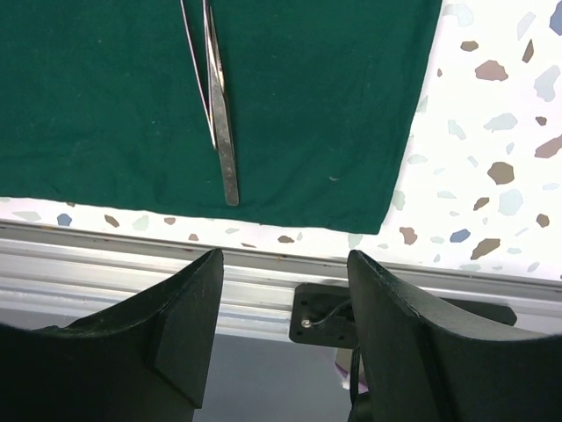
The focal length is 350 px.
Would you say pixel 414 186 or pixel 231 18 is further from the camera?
pixel 414 186

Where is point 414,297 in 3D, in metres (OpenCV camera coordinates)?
(0.034, 0.022, 0.092)

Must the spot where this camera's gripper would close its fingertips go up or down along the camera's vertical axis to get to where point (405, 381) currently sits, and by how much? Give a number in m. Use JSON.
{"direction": "down", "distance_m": 0.020}

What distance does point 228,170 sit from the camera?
0.831 ft

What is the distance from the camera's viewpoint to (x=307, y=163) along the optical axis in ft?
0.808

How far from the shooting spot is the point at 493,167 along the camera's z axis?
0.245 meters

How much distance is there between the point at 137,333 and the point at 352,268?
0.312ft

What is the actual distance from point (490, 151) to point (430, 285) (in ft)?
0.407

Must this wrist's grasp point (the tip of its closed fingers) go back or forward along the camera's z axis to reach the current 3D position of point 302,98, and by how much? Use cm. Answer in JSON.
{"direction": "forward", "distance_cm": 7.7}

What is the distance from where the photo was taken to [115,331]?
64 millimetres

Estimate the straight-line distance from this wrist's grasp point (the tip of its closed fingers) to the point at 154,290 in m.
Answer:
0.063

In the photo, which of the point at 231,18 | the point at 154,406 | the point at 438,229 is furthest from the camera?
the point at 438,229

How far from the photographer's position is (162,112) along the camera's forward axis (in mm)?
236

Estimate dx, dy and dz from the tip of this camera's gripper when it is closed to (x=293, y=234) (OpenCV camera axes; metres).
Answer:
(0.006, -0.003, 0.135)

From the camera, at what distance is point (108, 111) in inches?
9.33

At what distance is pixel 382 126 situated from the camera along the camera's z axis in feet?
0.753

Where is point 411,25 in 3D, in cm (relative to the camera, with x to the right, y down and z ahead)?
(7.2, -11.2, 20.0)

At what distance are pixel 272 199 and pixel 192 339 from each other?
0.550ft

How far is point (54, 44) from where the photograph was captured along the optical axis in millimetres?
218

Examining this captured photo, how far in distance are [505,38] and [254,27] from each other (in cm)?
15.0

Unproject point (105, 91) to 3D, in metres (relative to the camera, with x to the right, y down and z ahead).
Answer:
(-0.123, -0.084, 0.231)

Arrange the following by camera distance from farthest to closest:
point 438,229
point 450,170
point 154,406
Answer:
point 438,229 > point 450,170 > point 154,406

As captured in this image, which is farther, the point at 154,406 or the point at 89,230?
the point at 89,230

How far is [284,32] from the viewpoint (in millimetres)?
207

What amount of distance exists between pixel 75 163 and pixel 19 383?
0.835ft

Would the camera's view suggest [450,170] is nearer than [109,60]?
No

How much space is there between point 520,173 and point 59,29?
32.4 cm
